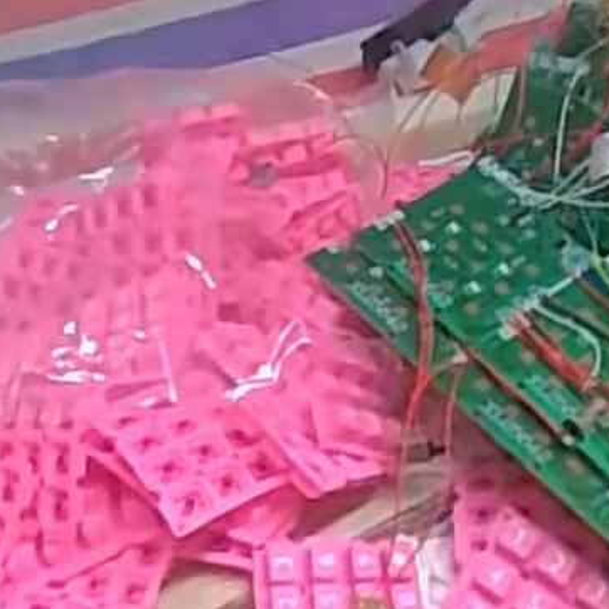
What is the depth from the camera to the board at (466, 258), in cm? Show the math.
Edge pixels: (372, 327), (533, 190)
Real span across the view ≈ 8.2 cm
Span in pixels = √((533 − 372)² + (327 − 190)²) = 211 px
Focal length ≈ 1160 px
Distance from the camera = focal length × real span / span in pixels = 1160 × 8.2 / 211 = 45.1 cm
